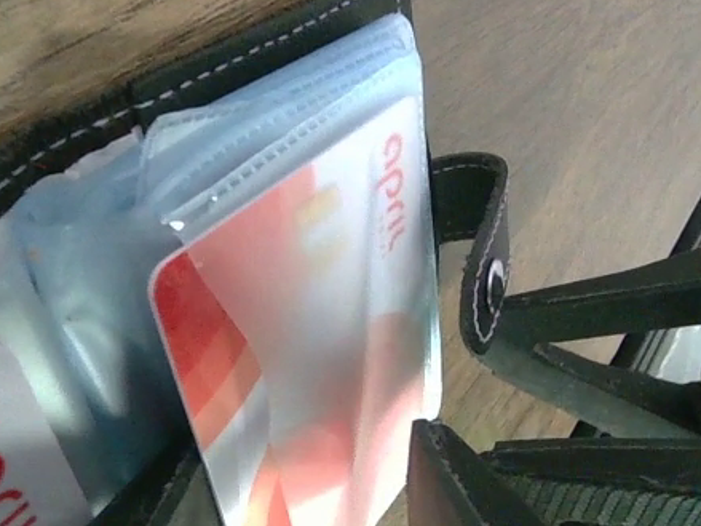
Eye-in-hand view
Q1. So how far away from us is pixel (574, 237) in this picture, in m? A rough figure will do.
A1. Close to 0.24 m.

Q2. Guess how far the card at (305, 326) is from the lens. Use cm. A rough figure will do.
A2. Estimated at 9 cm.

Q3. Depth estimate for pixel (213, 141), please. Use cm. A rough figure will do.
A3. Approximately 7 cm.

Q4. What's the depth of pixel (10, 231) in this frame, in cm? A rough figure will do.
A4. Estimated at 6 cm.

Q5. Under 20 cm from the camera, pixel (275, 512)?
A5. Yep.

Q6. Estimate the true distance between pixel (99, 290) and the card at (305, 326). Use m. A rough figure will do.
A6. About 0.03 m.

